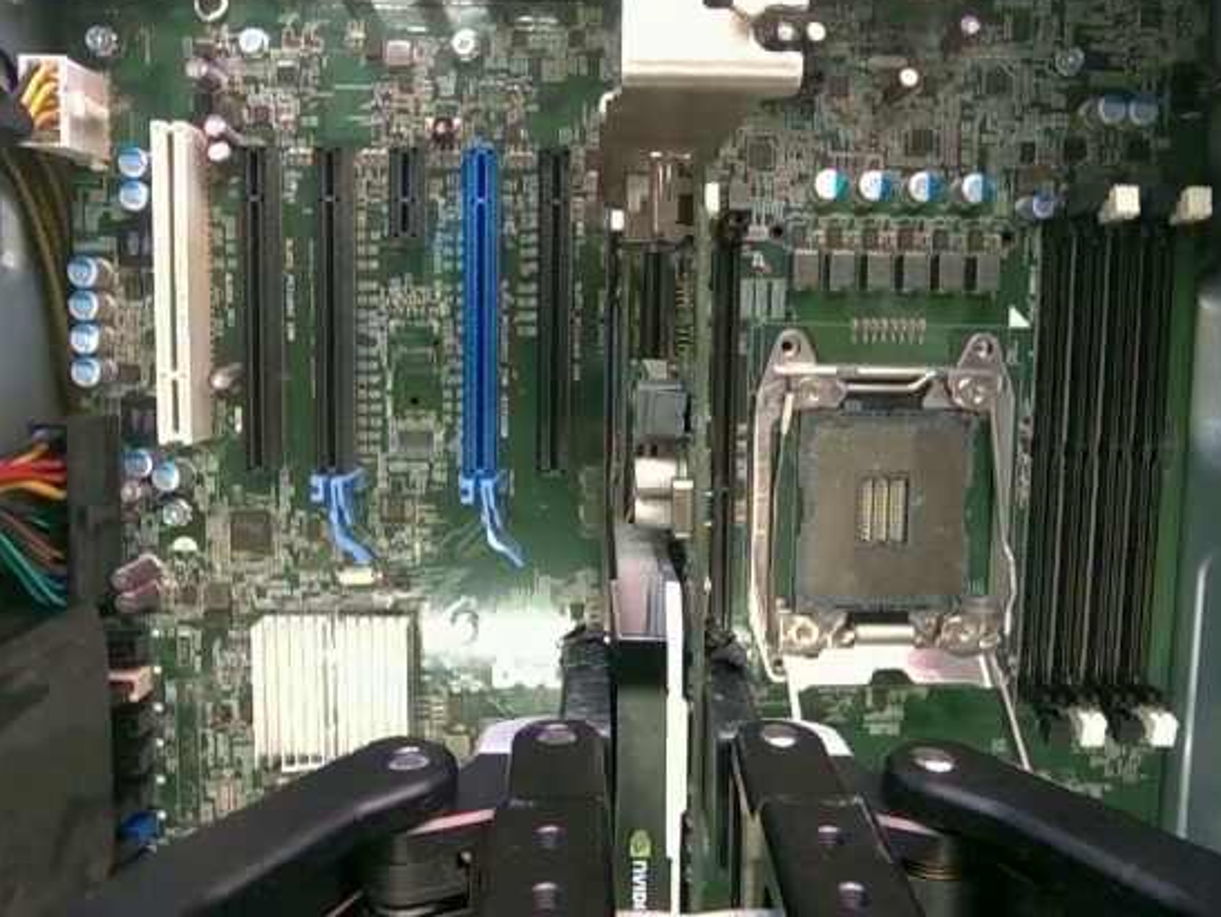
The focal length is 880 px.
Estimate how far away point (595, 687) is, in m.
0.13
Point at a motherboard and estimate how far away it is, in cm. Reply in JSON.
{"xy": [367, 546], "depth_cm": 25.2}
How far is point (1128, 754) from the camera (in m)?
0.26
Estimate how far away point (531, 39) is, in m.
0.24
